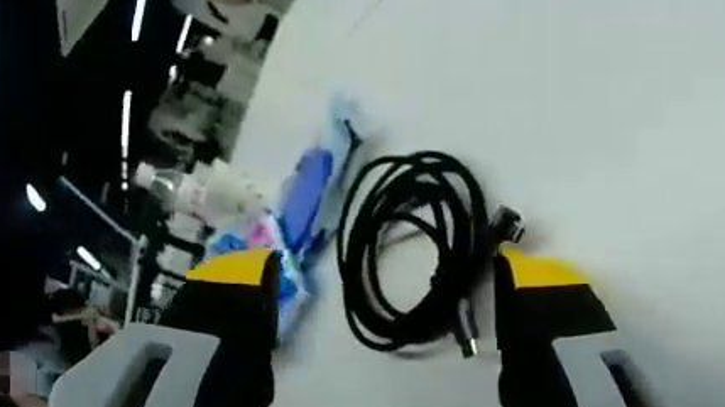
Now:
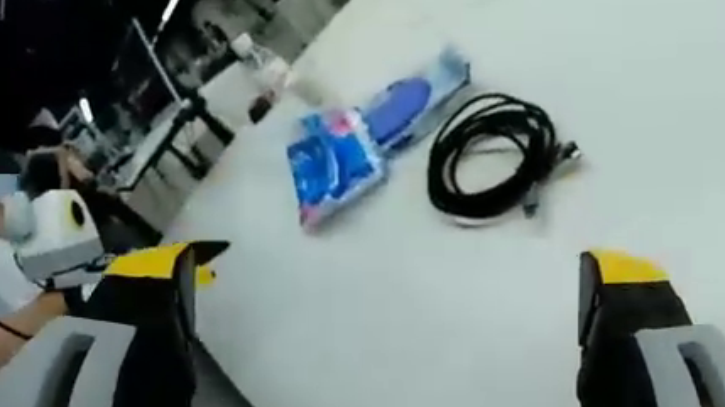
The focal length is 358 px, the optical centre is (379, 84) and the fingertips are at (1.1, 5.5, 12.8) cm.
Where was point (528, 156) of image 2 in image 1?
[440, 243]
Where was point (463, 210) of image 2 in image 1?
[396, 334]
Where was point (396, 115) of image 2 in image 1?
[305, 206]
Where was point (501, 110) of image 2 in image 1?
[401, 176]
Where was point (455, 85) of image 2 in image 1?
[346, 150]
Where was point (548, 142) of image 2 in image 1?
[470, 207]
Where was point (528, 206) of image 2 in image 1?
[463, 342]
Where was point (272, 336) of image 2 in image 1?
out of view
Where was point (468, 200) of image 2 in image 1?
[402, 319]
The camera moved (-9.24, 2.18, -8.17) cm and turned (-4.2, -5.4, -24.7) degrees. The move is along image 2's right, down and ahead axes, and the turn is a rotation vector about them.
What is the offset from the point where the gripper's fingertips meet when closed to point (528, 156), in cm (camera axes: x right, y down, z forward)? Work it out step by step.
In image 1: (440, 243)
Lens distortion: too large to triangulate
Depth ~ 22.7 cm
Right of the camera ~ 10.2 cm
Down from the camera ~ 4.9 cm
Offset = (right, down, depth) - fingertips = (10.2, 4.9, 22.7) - (1.1, 5.5, 12.8) = (9.1, -0.6, 9.9) cm
Between the fingers? no
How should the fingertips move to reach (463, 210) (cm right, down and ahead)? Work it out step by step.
In image 1: (396, 334)
Lens distortion: too large to triangulate
Depth ~ 23.8 cm
Right of the camera ~ 6.0 cm
Down from the camera ~ 9.0 cm
Offset = (right, down, depth) - fingertips = (6.0, 9.0, 23.8) - (1.1, 5.5, 12.8) = (4.9, 3.5, 11.0) cm
Between the fingers? no
